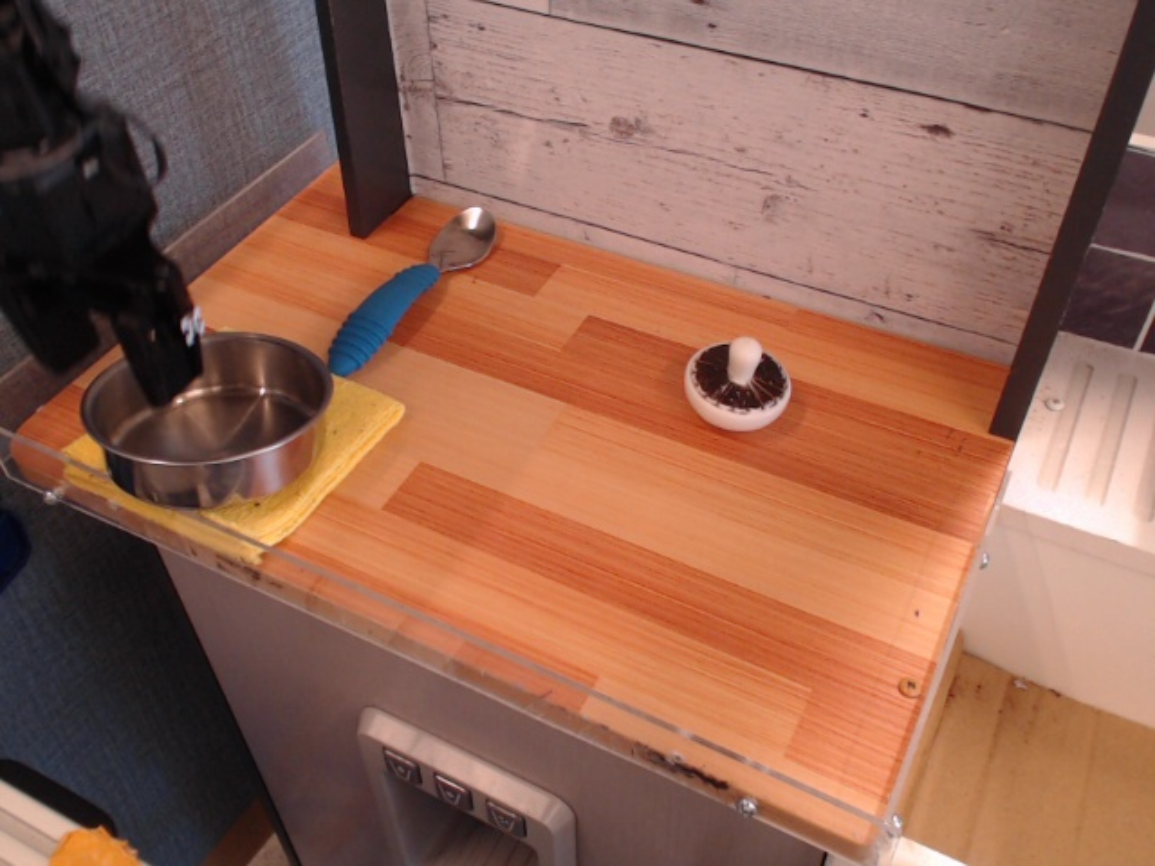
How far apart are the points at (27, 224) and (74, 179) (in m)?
0.02
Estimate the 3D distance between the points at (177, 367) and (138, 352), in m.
0.03
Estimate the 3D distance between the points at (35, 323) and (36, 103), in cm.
10.8
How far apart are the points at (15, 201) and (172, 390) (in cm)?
9.2
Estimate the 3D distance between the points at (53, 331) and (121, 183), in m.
0.08
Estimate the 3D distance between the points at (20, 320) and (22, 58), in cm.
11.8
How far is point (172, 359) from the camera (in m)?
0.43
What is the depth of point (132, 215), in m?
0.42
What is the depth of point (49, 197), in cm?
37.9
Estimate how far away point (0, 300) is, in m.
0.43
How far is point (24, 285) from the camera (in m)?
0.43
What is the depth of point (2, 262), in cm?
42.8
